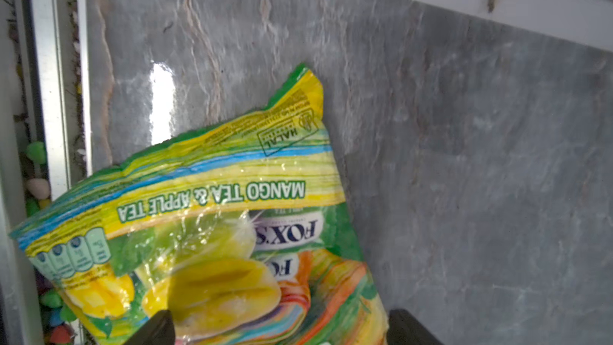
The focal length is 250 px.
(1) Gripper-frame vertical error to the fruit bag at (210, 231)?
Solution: In the tool frame, the vertical correction needed to align with the fruit bag at (210, 231) is 31 mm up.
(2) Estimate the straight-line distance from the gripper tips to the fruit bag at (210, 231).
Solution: The separation between the fingertips and the fruit bag at (210, 231) measures 41 mm.
